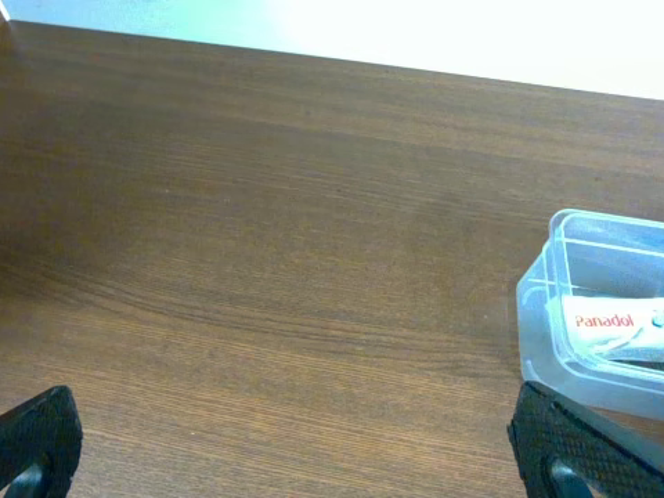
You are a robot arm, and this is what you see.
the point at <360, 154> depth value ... 20.7 inches
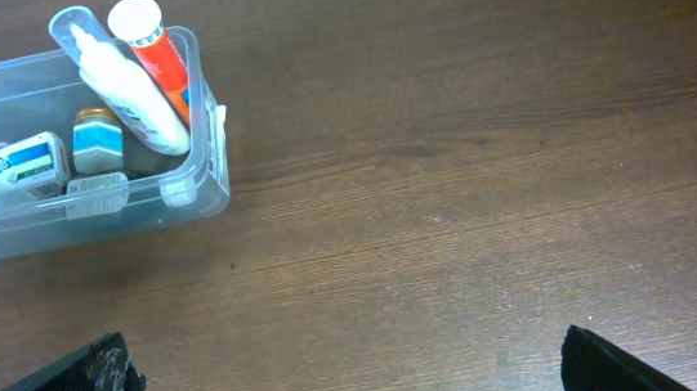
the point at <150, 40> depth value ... 10.9 inches
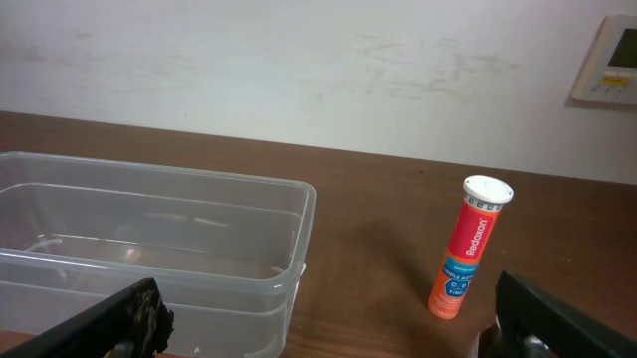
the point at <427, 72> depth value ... 20.9 inches
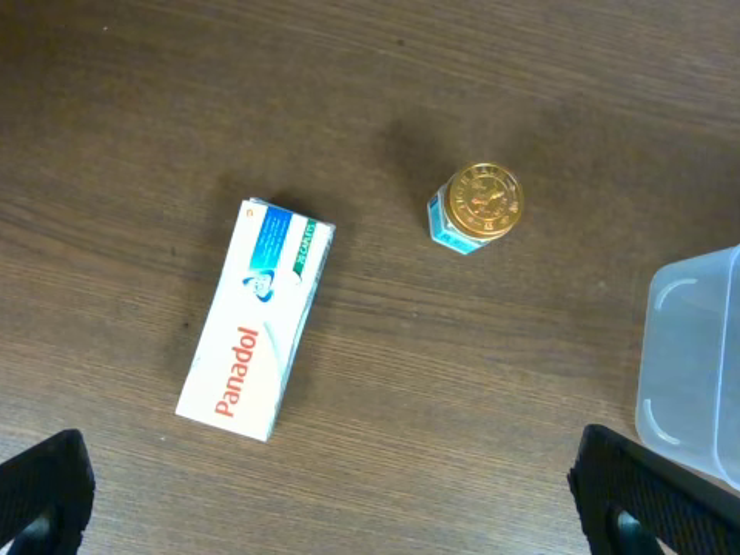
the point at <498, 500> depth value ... 11.5 inches
